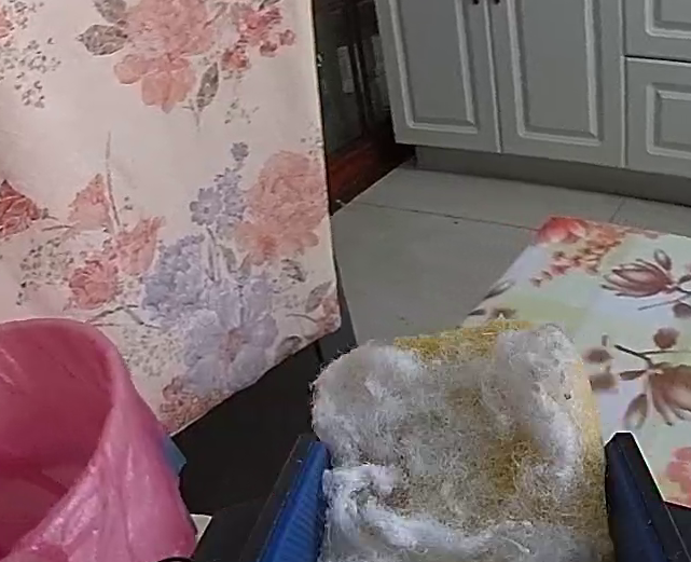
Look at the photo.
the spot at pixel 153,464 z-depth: 330 mm
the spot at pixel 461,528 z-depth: 105 mm
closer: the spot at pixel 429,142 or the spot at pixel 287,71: The spot at pixel 287,71
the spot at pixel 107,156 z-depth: 526 mm
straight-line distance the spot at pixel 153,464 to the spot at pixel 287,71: 455 mm
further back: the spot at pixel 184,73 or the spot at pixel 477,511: The spot at pixel 184,73
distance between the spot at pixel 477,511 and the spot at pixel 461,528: 4 mm
